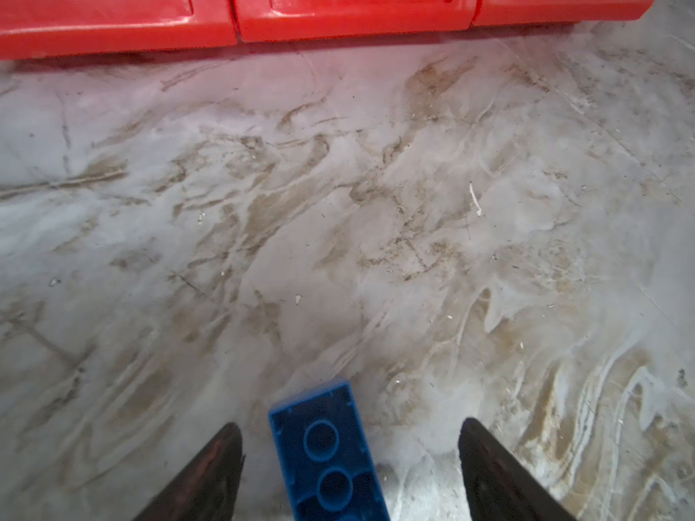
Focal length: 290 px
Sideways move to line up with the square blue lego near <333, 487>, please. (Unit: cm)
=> 0.5 cm to the left.
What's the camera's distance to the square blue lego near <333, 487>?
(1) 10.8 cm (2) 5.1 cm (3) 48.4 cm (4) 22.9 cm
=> 1
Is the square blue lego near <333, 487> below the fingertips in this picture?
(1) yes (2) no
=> 1
